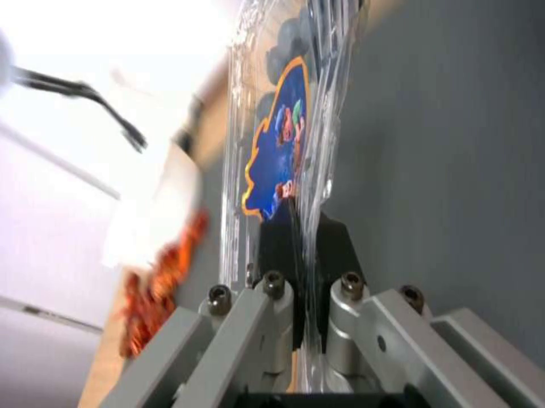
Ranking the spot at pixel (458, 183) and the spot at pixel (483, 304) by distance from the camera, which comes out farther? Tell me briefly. The spot at pixel (458, 183), by depth.
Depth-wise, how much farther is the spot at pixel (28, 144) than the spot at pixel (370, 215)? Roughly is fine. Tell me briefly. Just about 790 millimetres.
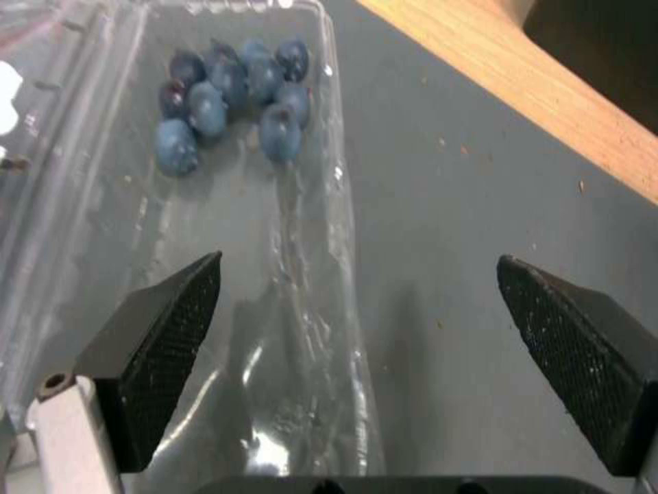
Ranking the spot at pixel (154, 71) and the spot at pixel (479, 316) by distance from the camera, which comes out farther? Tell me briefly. The spot at pixel (154, 71), by depth.
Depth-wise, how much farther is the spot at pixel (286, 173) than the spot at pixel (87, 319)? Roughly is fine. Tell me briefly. Just about 53 millimetres.
